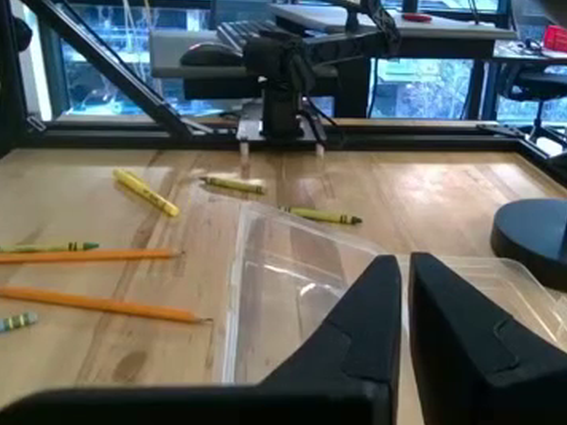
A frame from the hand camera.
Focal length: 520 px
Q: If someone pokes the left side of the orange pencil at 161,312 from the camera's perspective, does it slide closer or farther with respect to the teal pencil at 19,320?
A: farther
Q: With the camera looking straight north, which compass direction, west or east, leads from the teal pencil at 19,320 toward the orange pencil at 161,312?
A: east
